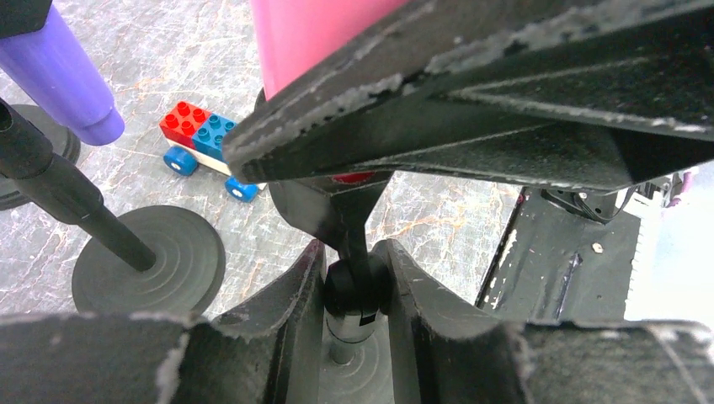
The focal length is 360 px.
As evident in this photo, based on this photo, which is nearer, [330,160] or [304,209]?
[330,160]

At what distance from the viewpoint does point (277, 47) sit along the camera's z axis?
6.8 centimetres

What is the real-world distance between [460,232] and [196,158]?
251 millimetres

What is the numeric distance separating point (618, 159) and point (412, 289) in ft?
0.177

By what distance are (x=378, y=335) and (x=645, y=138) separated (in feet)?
0.766

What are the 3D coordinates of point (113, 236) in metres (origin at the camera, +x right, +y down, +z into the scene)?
(-0.155, 0.020, 0.223)

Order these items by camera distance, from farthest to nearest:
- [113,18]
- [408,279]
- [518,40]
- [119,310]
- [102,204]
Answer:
[113,18] > [119,310] > [102,204] > [408,279] > [518,40]

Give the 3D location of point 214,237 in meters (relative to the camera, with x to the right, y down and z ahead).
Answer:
(-0.122, 0.028, 0.299)

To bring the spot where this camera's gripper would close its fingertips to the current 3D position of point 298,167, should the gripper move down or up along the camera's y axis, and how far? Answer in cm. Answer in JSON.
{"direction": "up", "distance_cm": 2.5}

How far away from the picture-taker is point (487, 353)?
0.040m

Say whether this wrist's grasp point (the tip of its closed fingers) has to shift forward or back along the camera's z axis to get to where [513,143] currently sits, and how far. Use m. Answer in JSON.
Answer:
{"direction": "back", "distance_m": 0.078}

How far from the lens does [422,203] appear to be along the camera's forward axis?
0.351 m

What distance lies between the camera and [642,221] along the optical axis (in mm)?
366

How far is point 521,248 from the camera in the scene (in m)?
0.338

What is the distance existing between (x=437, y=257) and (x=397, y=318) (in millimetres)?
235

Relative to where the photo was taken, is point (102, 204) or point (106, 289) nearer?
point (102, 204)

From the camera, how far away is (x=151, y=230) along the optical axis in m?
0.291

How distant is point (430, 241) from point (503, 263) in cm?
6.9

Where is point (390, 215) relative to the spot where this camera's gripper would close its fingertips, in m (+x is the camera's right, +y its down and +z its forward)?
(0.028, -0.007, 0.191)

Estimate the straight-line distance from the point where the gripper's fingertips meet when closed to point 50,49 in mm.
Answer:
156

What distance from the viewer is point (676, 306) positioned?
12.72 inches

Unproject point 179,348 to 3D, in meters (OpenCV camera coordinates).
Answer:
(-0.017, 0.013, 0.033)

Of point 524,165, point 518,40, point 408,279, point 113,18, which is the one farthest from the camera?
point 113,18

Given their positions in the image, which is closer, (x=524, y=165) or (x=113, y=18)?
(x=524, y=165)

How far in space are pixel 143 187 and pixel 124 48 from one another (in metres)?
0.196

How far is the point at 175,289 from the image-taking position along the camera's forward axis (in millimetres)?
271

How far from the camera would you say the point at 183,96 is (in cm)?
38.5
